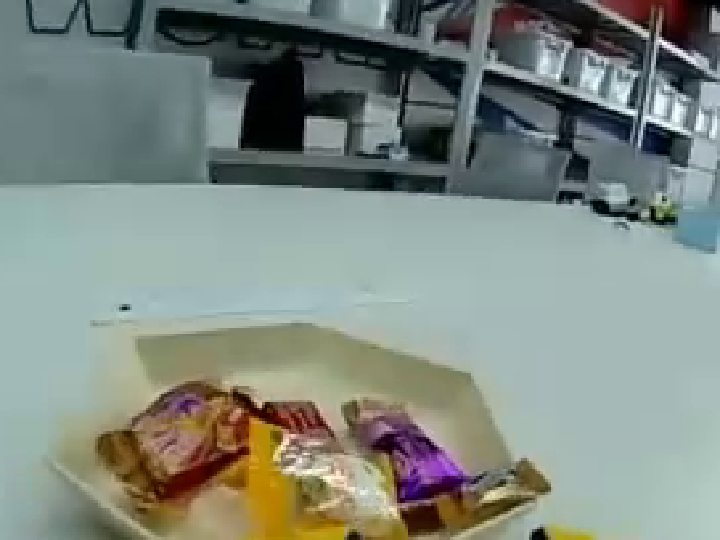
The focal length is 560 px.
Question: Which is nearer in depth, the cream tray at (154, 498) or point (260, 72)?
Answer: The cream tray at (154, 498).

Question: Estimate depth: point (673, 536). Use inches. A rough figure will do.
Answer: About 9in.

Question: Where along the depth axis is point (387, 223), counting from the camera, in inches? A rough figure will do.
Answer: About 34in.

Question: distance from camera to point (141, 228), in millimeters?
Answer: About 654mm.

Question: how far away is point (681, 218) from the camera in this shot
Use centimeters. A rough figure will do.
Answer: About 117cm.

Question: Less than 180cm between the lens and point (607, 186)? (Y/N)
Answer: Y.

